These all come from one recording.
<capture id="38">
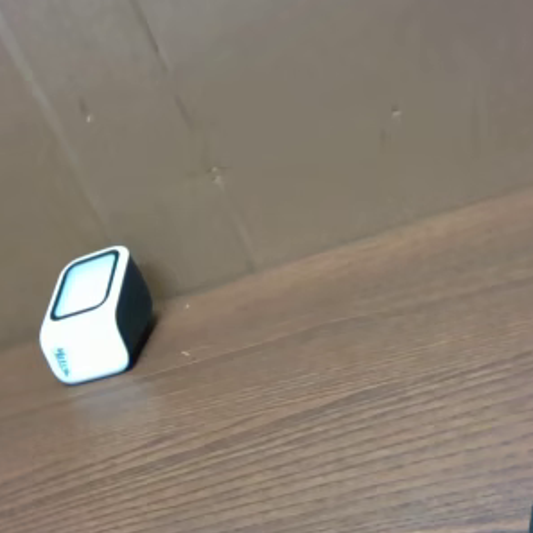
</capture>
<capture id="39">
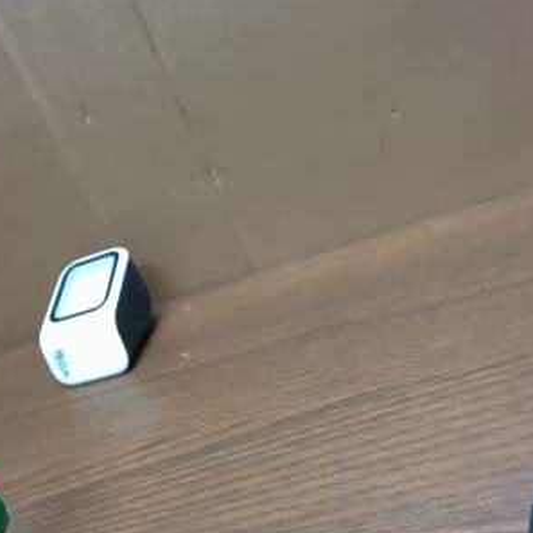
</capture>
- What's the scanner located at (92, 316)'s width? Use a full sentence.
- The span of the scanner located at (92, 316) from edge to edge is 11.9 centimetres.
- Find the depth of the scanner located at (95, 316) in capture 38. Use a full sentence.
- In camera coordinates, the scanner located at (95, 316) in capture 38 has a depth of 55.8 centimetres.
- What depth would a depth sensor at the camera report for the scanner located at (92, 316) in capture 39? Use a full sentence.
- Measured from the camera, the scanner located at (92, 316) in capture 39 is 56.2 centimetres away.
